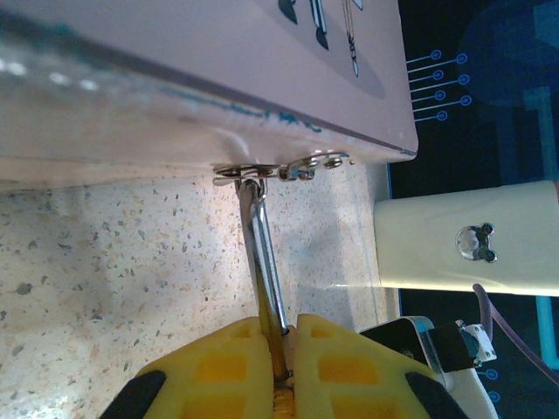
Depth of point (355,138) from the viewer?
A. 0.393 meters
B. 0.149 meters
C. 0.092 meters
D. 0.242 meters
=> C.
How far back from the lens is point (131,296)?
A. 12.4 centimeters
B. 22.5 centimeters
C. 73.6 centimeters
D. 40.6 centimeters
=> A.
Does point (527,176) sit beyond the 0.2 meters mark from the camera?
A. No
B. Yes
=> B.
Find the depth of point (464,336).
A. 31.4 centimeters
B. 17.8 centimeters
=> B.
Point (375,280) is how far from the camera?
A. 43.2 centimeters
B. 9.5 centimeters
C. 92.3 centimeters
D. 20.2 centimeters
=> A.
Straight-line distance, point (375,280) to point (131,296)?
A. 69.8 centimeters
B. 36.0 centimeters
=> B.
